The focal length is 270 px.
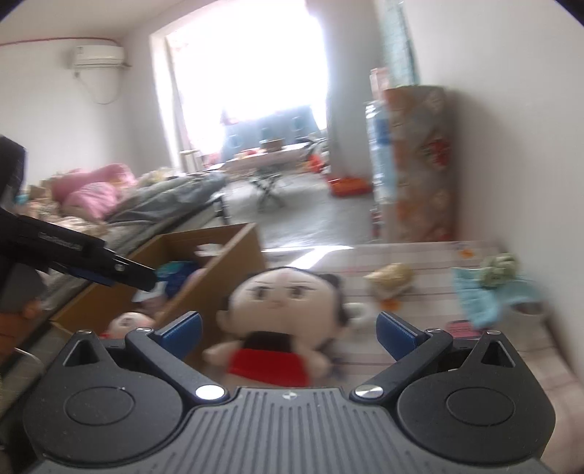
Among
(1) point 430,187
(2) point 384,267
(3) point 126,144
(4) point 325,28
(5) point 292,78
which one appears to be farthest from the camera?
(5) point 292,78

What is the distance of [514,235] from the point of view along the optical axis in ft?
1.286

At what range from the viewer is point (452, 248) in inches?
19.01

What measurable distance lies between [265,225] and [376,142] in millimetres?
1215

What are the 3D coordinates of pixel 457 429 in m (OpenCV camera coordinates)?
(0.034, 0.037, 0.039)

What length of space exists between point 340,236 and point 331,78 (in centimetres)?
160.7

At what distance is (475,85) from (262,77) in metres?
3.509

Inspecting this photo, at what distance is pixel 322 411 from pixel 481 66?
0.675m

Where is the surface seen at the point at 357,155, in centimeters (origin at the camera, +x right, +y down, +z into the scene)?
(62.5, -87.4, 241.6)

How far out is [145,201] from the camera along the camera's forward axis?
1.006 metres

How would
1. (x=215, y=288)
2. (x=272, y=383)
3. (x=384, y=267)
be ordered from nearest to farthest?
(x=272, y=383) < (x=215, y=288) < (x=384, y=267)

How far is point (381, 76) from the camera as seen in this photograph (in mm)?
878

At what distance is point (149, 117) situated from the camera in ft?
8.943

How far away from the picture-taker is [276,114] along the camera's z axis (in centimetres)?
359.9

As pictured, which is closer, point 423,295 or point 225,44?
point 423,295

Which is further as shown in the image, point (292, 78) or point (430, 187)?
point (292, 78)

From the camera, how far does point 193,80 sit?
3274mm

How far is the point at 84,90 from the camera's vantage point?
202.4 centimetres

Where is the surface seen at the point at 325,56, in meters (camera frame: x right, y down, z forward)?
(0.321, -1.803, 2.080)

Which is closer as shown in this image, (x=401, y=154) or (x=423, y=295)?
(x=423, y=295)

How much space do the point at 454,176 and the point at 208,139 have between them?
3756mm

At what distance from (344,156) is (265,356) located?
2477 millimetres

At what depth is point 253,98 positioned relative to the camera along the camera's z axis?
11.104 ft
